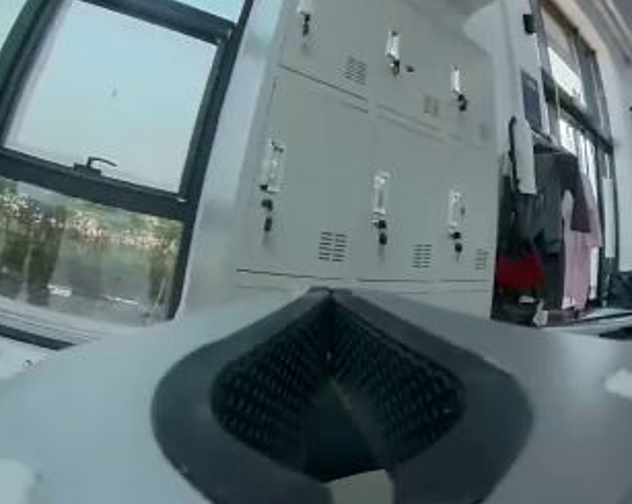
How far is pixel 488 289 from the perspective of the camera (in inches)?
40.67

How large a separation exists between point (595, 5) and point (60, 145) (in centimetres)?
724.4

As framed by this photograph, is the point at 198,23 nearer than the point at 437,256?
No

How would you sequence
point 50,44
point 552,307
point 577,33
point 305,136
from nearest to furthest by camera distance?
point 305,136 → point 50,44 → point 552,307 → point 577,33

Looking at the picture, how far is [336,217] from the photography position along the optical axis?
71.6cm

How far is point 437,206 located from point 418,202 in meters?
0.080

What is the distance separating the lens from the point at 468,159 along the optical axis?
929 millimetres

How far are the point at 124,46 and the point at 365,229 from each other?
1265 mm

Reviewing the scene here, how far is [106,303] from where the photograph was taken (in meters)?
1.235

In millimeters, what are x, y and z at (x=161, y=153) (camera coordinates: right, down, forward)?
(-653, -376, 1181)

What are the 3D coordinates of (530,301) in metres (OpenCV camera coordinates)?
(1.064, 0.316, 1.463)

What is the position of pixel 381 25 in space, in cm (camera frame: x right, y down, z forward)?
(19.4, -63.3, 70.9)

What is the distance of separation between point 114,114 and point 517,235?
2.011 metres

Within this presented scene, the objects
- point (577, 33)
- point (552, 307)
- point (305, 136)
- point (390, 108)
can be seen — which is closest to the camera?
point (305, 136)

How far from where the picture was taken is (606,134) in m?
3.908

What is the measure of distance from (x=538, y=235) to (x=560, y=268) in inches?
10.37

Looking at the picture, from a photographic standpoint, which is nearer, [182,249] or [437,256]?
[437,256]

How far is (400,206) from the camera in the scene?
0.803 metres

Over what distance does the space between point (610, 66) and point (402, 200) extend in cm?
680.9

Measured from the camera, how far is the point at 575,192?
1.516m

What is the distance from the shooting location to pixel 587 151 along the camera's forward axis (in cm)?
346.2

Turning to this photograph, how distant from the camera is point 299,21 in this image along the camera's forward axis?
1.955 feet

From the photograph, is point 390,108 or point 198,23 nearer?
point 390,108
